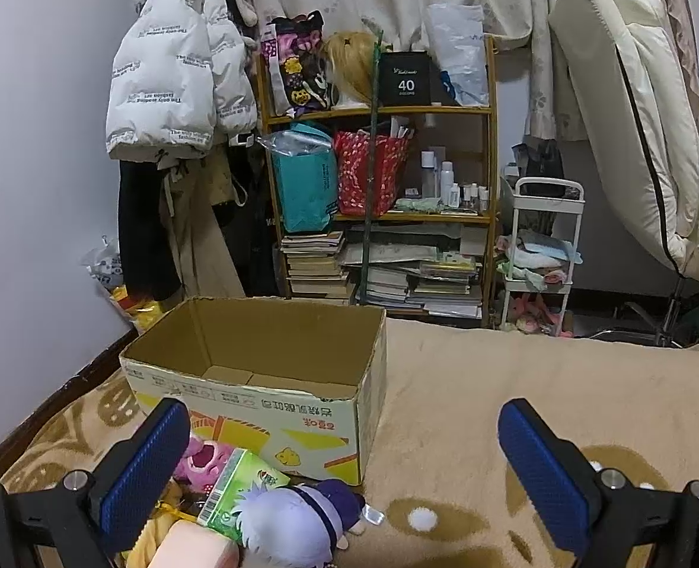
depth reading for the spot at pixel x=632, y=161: 61 centimeters
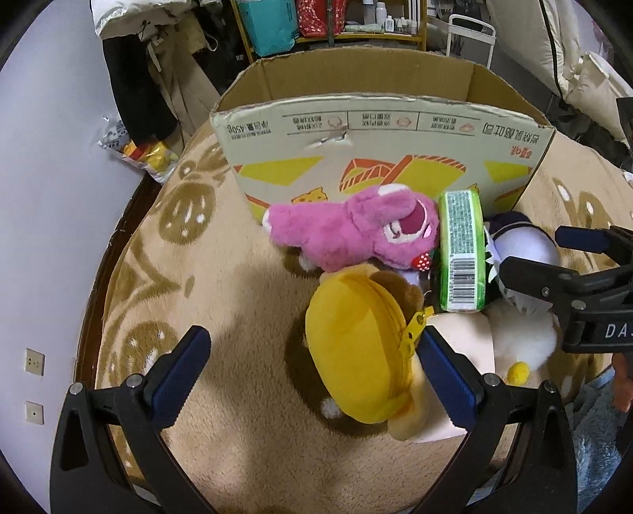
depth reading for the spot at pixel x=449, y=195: 13 centimeters
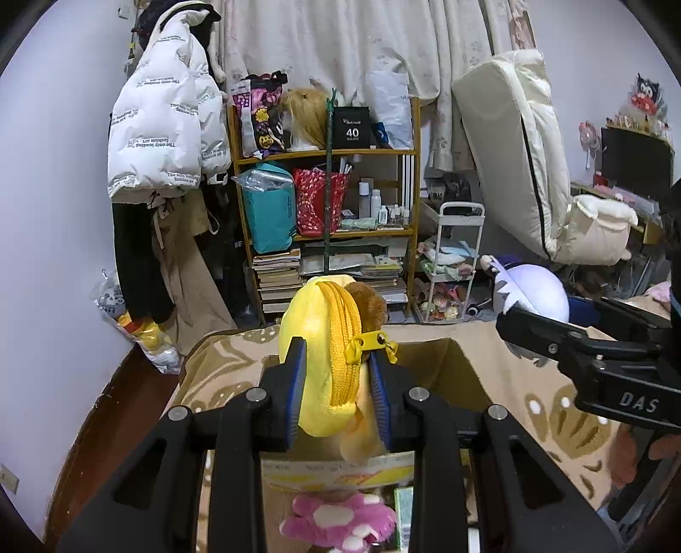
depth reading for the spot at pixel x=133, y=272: 70 centimeters
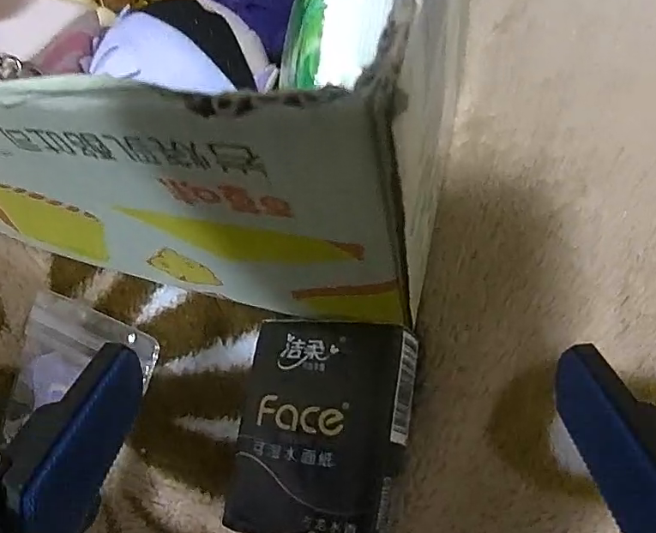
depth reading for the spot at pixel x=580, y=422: 10 centimeters
